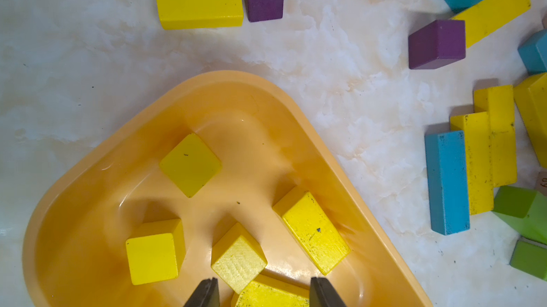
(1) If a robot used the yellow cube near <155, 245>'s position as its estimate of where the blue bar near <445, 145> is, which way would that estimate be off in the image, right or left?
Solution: Left.
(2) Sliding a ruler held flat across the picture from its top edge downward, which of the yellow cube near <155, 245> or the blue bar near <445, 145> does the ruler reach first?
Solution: The blue bar.
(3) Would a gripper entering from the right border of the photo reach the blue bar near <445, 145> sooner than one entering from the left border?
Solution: Yes.
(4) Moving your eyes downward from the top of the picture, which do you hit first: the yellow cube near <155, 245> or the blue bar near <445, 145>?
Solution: The blue bar.
